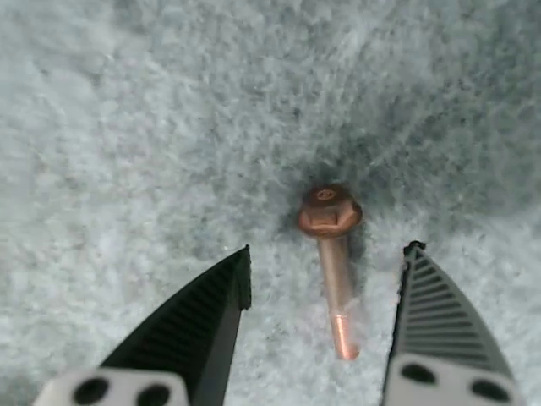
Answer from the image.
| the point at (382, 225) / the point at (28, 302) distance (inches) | 5.2 |
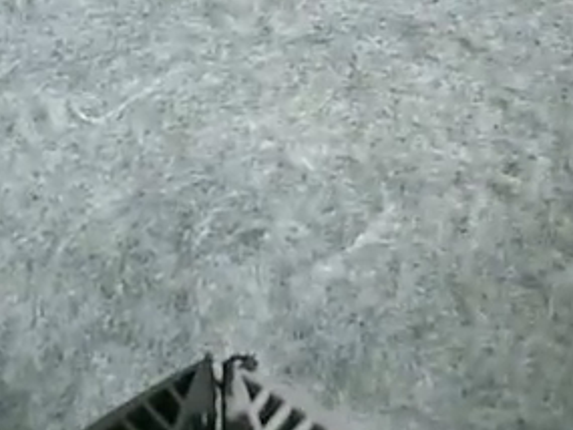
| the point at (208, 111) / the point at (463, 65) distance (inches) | 2.6 |
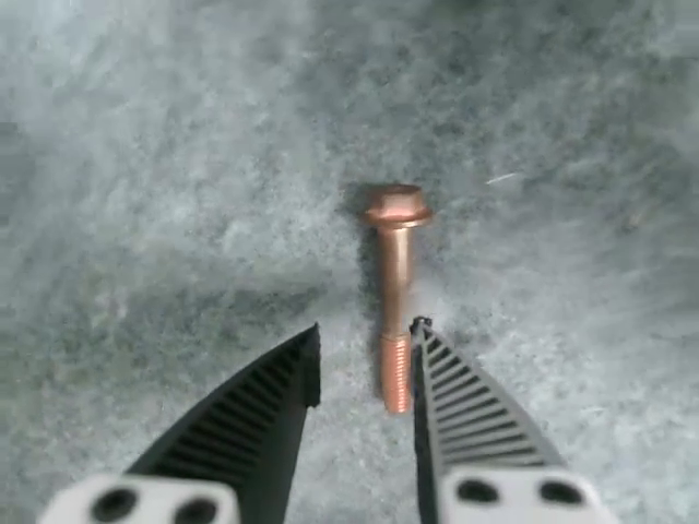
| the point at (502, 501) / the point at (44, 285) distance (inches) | 6.3 |
